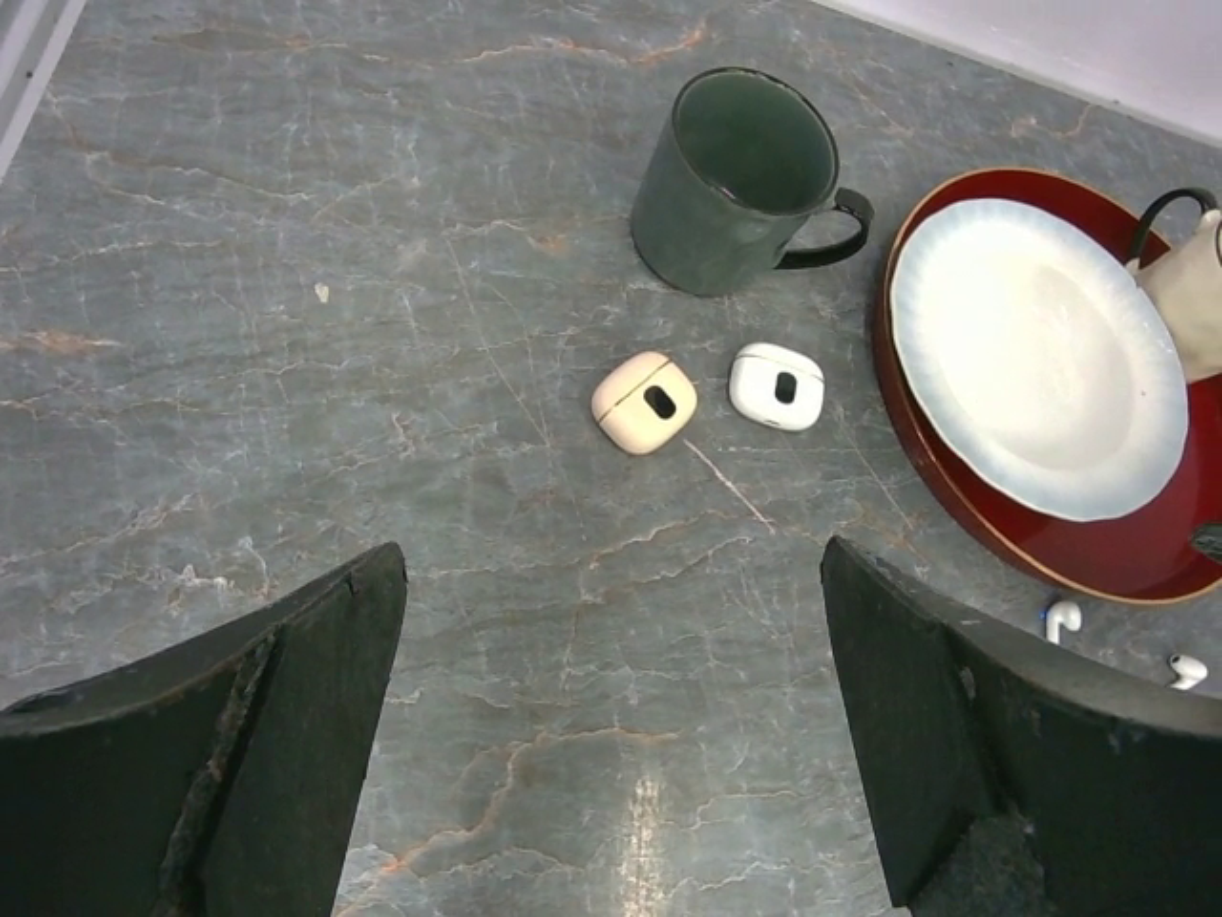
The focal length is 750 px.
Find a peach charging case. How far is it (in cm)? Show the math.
Pixel: (644, 402)
Opposite edges: (609, 437), (678, 369)
Size in pixels = √((678 − 609)² + (437 − 369)²) = 97 px
True size ≈ 5.1 cm
Depth = focal length × true size / size in pixels = 750 × 5.1 / 97 = 39.4 cm
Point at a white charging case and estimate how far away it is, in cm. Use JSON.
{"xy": [778, 383], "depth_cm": 40.5}
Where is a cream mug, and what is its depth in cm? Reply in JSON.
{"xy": [1188, 295], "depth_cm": 46.0}
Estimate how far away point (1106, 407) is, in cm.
45.9
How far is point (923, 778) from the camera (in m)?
0.10
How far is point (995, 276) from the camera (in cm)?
47.2
